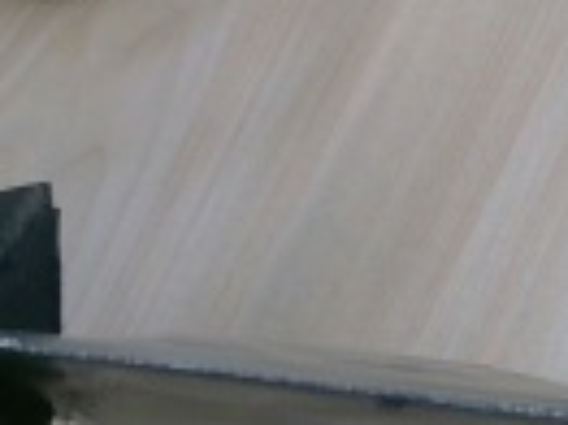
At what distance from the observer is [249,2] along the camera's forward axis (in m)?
0.240

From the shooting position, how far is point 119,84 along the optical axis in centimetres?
23.3

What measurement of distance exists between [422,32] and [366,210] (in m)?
0.049

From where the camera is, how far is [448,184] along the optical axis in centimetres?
22.5

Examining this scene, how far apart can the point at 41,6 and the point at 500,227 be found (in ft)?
0.419

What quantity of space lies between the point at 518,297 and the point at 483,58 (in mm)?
61

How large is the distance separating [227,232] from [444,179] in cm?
5.3

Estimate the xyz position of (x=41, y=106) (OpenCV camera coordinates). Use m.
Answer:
(-0.060, -0.026, 0.231)

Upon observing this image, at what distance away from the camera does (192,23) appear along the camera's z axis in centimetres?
23.8

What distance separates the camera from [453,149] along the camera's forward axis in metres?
0.228

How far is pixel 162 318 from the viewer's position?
0.705 ft

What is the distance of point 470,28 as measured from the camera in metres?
0.238

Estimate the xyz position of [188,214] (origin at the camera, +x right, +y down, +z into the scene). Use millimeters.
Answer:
(-23, 0, 222)

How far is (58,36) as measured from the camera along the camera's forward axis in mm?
237

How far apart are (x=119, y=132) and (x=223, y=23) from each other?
0.127 feet

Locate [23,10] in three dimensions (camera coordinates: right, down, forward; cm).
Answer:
(-6.7, -5.2, 24.0)

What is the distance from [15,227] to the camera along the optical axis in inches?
3.49
